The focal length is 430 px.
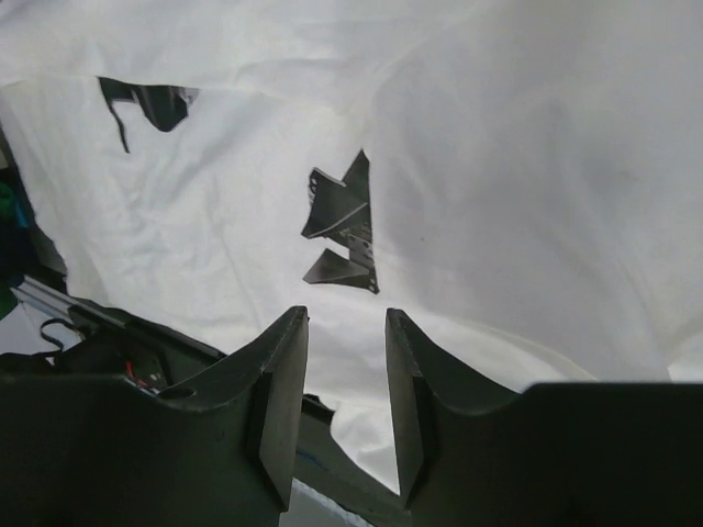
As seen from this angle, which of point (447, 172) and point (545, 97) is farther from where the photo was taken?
point (447, 172)

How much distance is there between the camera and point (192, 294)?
0.380 metres

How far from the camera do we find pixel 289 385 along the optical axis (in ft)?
0.339

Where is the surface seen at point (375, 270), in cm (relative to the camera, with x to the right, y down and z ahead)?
(1.3, 0.4, 24.8)

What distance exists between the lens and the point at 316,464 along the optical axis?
1.290 feet

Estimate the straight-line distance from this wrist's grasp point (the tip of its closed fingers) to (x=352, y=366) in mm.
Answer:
161

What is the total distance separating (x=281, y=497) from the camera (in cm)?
9.5

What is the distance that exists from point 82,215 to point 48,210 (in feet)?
0.210

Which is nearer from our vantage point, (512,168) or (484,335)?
(512,168)

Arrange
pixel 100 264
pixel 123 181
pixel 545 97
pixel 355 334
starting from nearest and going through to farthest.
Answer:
pixel 545 97 → pixel 355 334 → pixel 123 181 → pixel 100 264

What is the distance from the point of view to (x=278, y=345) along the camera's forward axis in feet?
0.337

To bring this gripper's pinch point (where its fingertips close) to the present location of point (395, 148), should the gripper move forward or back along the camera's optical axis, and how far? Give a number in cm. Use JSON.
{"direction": "forward", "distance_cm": 5.7}

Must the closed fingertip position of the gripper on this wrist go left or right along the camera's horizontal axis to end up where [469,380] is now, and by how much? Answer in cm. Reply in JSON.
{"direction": "right", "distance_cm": 2.5}

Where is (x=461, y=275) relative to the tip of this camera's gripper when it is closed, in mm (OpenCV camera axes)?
(58, -12, 70)

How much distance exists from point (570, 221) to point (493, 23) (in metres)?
0.084

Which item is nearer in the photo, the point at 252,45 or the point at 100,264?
the point at 252,45

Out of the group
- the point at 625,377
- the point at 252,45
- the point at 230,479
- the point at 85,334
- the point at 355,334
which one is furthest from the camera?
the point at 85,334

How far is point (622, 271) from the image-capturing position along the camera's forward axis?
0.576 feet

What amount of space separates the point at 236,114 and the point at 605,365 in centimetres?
23.4

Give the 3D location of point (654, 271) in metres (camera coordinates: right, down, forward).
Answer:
(0.120, 0.003, 0.169)

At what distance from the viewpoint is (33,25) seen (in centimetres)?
32.8

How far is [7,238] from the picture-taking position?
0.522m

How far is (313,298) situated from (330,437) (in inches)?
5.58

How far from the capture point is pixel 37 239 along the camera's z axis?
1.724ft

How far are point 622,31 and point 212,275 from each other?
11.85 inches

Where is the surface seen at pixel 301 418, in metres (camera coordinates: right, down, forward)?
(-0.045, 0.135, 0.371)

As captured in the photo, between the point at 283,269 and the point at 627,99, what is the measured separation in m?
0.213
